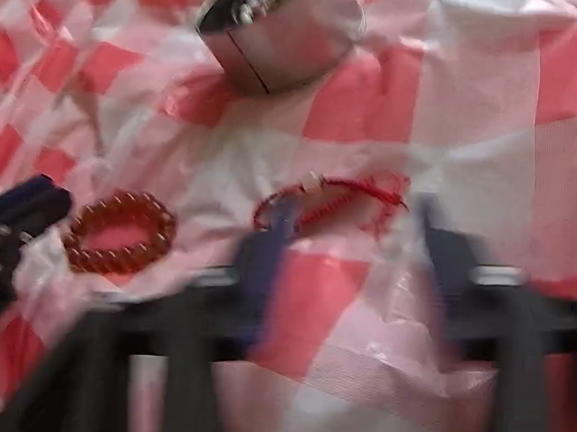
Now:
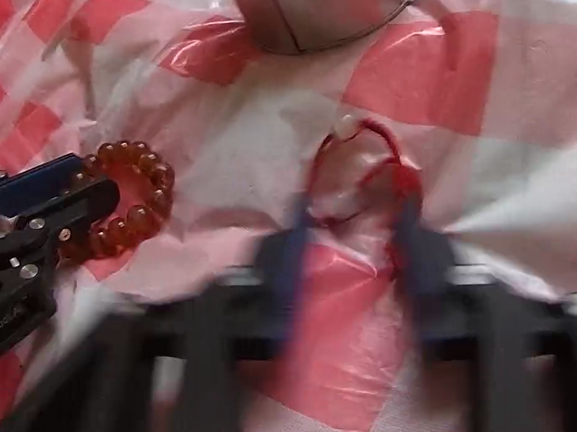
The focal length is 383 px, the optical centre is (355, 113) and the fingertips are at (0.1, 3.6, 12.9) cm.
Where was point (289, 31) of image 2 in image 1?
[258, 78]
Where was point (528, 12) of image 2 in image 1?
[453, 40]
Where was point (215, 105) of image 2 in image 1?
[204, 142]
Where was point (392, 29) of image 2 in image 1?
[342, 67]
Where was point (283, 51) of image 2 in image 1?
[255, 93]
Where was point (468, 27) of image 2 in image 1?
[402, 59]
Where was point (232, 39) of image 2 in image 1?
[215, 86]
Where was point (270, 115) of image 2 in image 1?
[247, 149]
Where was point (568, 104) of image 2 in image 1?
[482, 120]
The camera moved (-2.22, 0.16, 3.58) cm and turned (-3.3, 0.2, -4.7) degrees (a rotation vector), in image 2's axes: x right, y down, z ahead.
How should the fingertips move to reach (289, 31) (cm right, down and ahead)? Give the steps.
Same point in image 1: (258, 78)
Lens distortion: small
Without the rotation = (258, 78) rotated by (3.3, -0.2, 4.7) degrees = (260, 48)
Disparity in x = 260 - 289 = -29 px
Pixels from centre = 260 - 355 = -95 px
Depth = (focal length · move right - pixels from centre · move ahead) / disparity = (383 · (-2.22) - (-95) · 3.58) / (-29) = (-850.26 - (-340.1)) / (-29) = -510.16 / (-29) = 17.6 cm
Right of the camera = (x - centre x) · depth / focal length = (289 - 355) · 17.6 / 383 = -3.0 cm
Down from the camera = (y - centre y) · depth / focal length = (31 - 113) · 17.6 / 383 = -3.8 cm
From the fingertips = (right, down, depth) - fingertips = (-3.0, -3.8, 17.6) - (0.1, 3.6, 12.9) = (-3.1, -7.4, 4.7) cm
Is that point where the fingertips would close? no
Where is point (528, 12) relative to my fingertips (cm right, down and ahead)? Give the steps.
Same point in image 1: (453, 40)
Lens distortion: too large to triangulate
Depth by eye ≈ 14.6 cm
Right of the camera ≈ 7.3 cm
Down from the camera ≈ -4.3 cm
From the fingertips = (right, down, depth) - fingertips = (7.3, -4.3, 14.6) - (0.1, 3.6, 12.9) = (7.2, -7.9, 1.7) cm
Is that point where the fingertips would close? no
